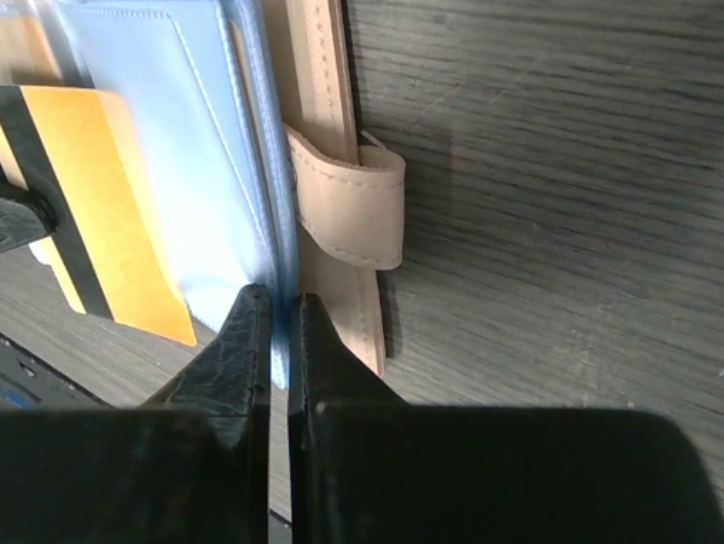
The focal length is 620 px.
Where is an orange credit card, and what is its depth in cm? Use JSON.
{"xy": [97, 204], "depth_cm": 17.4}
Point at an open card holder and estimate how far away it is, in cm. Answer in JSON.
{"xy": [316, 17], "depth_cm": 11.2}
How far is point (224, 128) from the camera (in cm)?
12.8
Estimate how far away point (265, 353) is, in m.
0.104
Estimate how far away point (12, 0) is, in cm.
15.9
